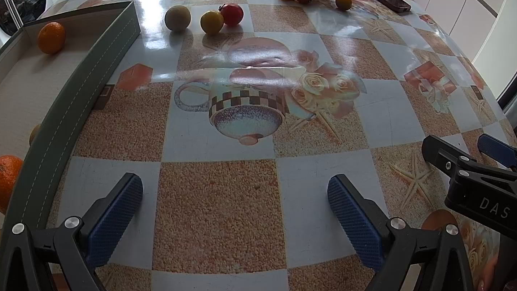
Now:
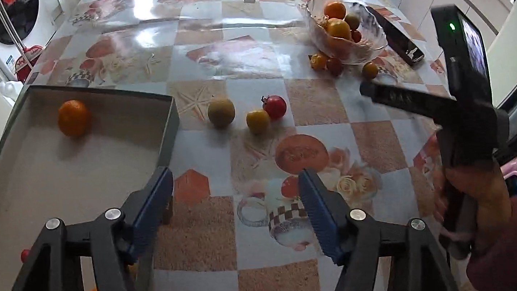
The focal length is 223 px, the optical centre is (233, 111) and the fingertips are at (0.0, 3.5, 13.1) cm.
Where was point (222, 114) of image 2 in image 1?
[177, 16]
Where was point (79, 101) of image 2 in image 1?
[59, 23]
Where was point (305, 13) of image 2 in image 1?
out of view
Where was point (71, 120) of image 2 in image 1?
[49, 35]
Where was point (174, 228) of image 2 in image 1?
[106, 113]
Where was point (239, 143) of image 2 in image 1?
[192, 43]
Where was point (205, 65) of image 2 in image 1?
out of view
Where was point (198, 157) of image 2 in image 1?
[149, 55]
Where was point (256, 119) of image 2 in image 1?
[209, 19]
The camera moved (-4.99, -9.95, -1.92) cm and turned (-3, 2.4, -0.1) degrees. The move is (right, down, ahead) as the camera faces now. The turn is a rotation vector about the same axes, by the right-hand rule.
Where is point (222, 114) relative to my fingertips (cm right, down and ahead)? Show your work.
In image 1: (177, 16)
Lens distortion: too large to triangulate
Depth by eye ≈ 19.9 cm
Right of the camera = (x − centre x) × depth ÷ focal length = (222 − 233) × 19.9 ÷ 223 = -1.0 cm
Down from the camera = (y − centre y) × depth ÷ focal length = (114 − 111) × 19.9 ÷ 223 = 0.3 cm
From the fingertips = (right, down, depth) − fingertips = (-1.0, 0.3, 19.9) − (0.0, 3.5, 13.1) = (-1.0, -3.2, 6.8) cm
Between the fingers? no
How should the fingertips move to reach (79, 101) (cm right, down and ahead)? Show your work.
In image 1: (59, 23)
Lens distortion: too large to triangulate
Depth by eye ≈ 18.5 cm
Right of the camera ≈ -15.6 cm
Down from the camera ≈ -1.0 cm
From the fingertips = (right, down, depth) − fingertips = (-15.6, -1.0, 18.5) − (0.0, 3.5, 13.1) = (-15.6, -4.5, 5.4) cm
Between the fingers? no
